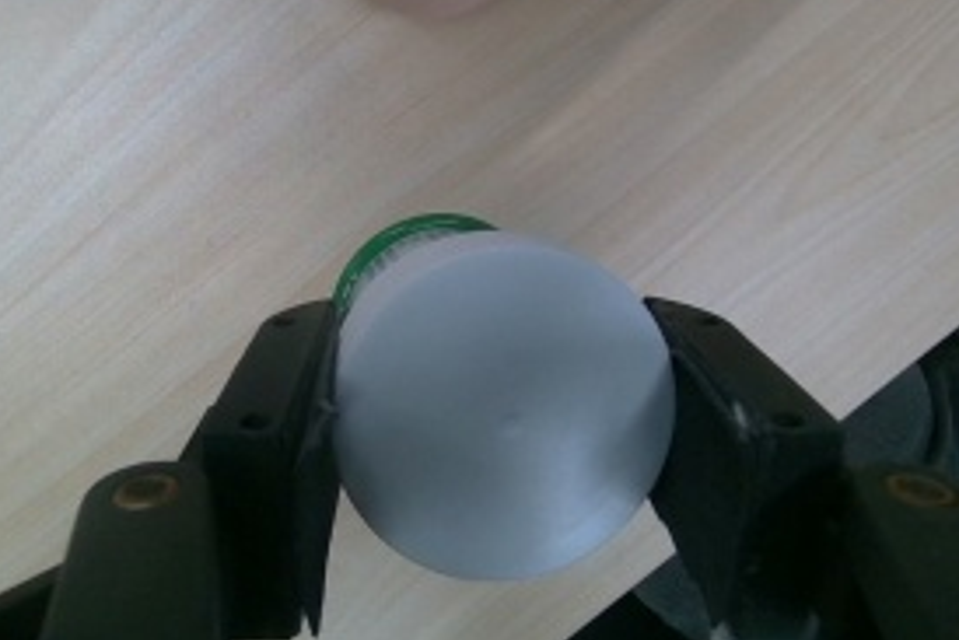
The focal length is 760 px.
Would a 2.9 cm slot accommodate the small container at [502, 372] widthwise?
no
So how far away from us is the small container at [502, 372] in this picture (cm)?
About 8.7 cm.
